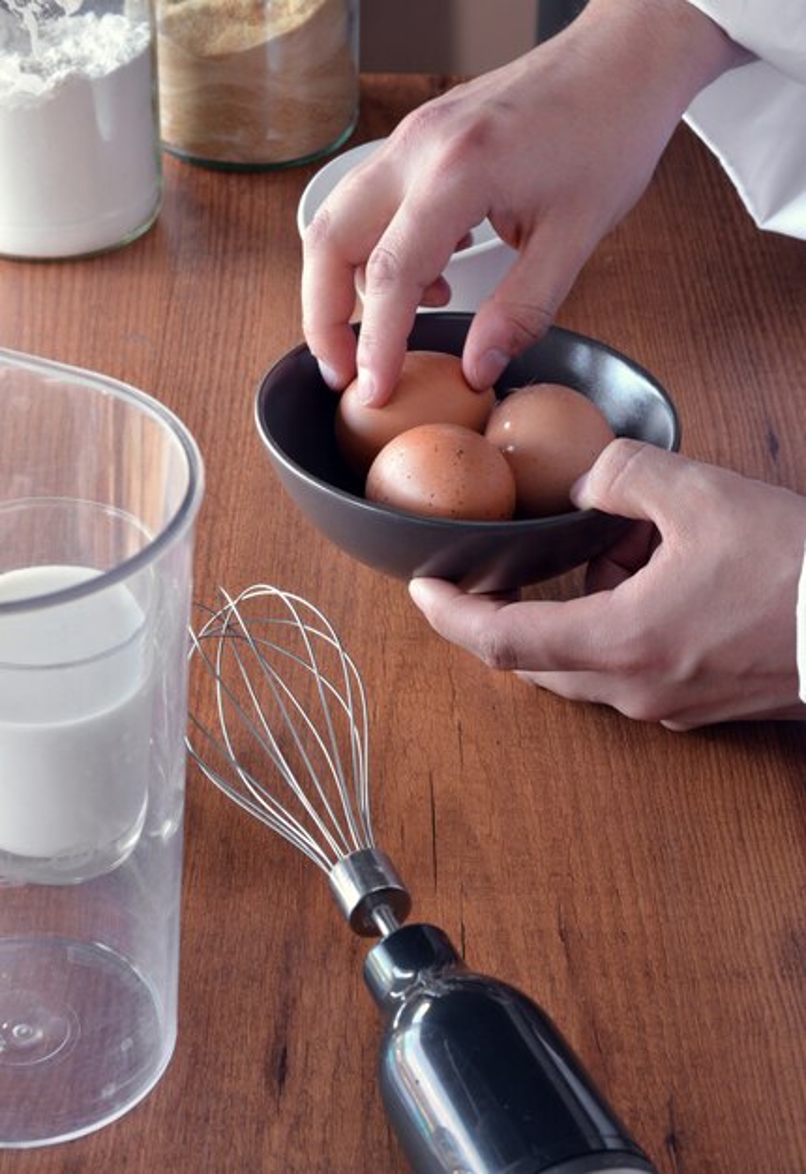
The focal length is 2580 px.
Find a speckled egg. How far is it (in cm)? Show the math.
Position in the image: (443, 475)
Endpoints: (372, 466), (514, 484)
Size in the image = √((514 - 372)² + (484 - 466)²) = 143 px
True size ≈ 4.8 cm
Depth = focal length · true size / size in the image = 2580 · 4.8 / 143 = 86.6 cm
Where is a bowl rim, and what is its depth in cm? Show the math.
Position in the image: (437, 520)
Endpoints: (268, 452), (677, 445)
Size in the image = √((677 - 268)² + (452 - 445)²) = 409 px
True size ≈ 13.8 cm
Depth = focal length · true size / size in the image = 2580 · 13.8 / 409 = 87.1 cm
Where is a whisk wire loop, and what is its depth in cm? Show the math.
Position in the image: (267, 681)
Endpoints: (244, 591), (338, 857)
Size in the image = √((338 - 244)² + (857 - 591)²) = 282 px
True size ≈ 9.5 cm
Depth = focal length · true size / size in the image = 2580 · 9.5 / 282 = 86.9 cm
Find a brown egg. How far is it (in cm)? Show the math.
Position in the image: (409, 406)
Endpoints: (336, 437), (492, 389)
Size in the image = √((492 - 336)² + (437 - 389)²) = 163 px
True size ≈ 5.7 cm
Depth = focal length · true size / size in the image = 2580 · 5.7 / 163 = 90.2 cm
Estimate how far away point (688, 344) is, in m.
1.089
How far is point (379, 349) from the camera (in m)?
0.903
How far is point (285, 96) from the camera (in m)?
1.197
